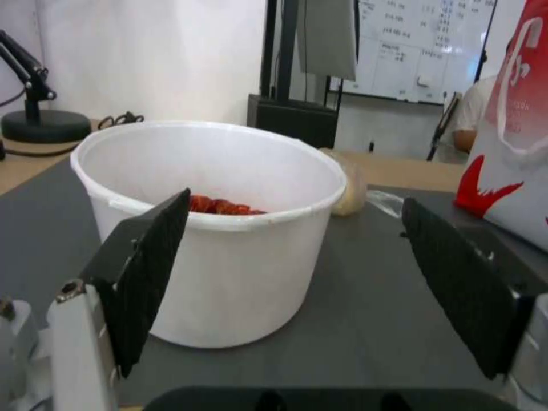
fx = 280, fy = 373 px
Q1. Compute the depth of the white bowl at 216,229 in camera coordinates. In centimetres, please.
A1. approx. 15.2 centimetres

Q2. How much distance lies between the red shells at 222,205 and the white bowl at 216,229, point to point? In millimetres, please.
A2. approx. 178 millimetres

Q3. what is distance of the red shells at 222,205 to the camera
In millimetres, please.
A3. approx. 328 millimetres

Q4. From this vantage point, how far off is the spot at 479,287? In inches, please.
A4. approx. 3.3 inches

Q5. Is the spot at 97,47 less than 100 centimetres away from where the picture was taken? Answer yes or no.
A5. yes

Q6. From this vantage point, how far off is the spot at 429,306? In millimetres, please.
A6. approx. 271 millimetres

